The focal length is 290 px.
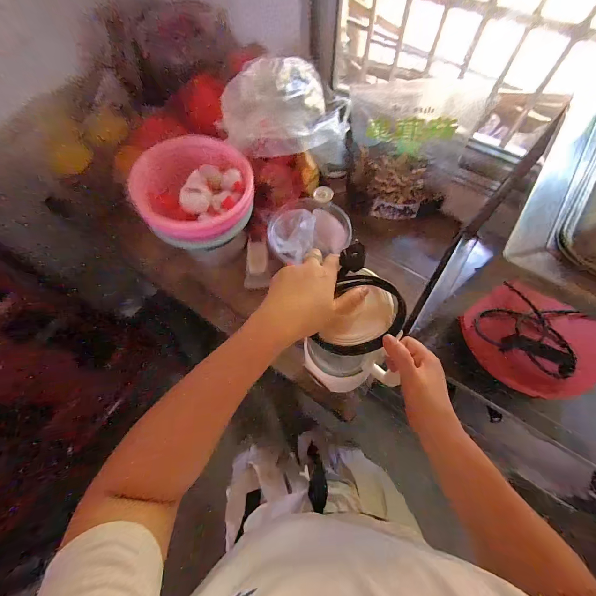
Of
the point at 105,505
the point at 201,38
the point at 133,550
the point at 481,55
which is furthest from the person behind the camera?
the point at 201,38

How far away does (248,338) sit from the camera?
30.4 centimetres

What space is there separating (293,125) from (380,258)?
517 mm

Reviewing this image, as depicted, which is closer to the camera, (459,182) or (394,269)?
(459,182)

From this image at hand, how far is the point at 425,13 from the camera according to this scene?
29.05 inches

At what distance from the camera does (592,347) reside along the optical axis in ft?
1.82

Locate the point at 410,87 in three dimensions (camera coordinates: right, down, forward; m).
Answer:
(0.348, -0.652, 0.888)

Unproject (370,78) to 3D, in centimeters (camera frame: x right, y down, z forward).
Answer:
(23.3, -70.6, 92.1)

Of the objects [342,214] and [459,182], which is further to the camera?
[459,182]

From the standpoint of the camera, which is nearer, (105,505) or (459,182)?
(105,505)

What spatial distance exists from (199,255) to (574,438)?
0.98 metres

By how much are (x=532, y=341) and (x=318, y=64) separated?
0.88 metres

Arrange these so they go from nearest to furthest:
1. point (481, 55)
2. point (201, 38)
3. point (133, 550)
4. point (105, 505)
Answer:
1. point (133, 550)
2. point (105, 505)
3. point (481, 55)
4. point (201, 38)

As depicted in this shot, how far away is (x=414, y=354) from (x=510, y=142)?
2.830 ft

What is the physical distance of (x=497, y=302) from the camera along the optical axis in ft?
1.95

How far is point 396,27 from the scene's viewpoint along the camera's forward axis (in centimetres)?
79.9

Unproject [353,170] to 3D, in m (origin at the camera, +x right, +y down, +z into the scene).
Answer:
(0.173, -0.394, 0.883)

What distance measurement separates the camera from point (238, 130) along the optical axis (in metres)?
0.68

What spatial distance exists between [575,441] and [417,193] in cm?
69.4

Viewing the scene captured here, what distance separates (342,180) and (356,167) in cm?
6.9

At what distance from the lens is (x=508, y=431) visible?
656mm

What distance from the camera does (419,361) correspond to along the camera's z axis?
14.09 inches

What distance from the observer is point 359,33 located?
2.781 ft
